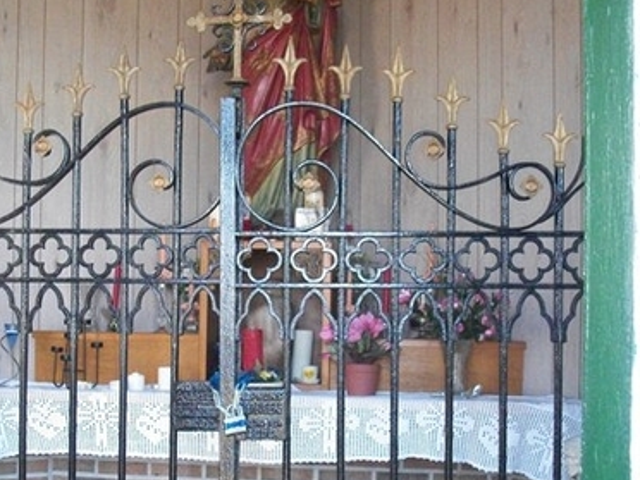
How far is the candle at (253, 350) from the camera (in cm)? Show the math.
Endpoints: (251, 327), (251, 374)
Actual size ~ 18.1 cm
Size in pixels = 374 - 327 = 47 px
Focal length ~ 950 px
Depth = focal length * actual size / size in pixels = 950 * 18.1 / 47 = 365.9 cm
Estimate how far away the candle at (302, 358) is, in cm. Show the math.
Endpoints: (304, 329), (299, 381)
Actual size ~ 20.6 cm
Size in pixels = sqrt((304 - 299)**2 + (381 - 329)**2) = 52 px
Depth = focal length * actual size / size in pixels = 950 * 20.6 / 52 = 376.3 cm
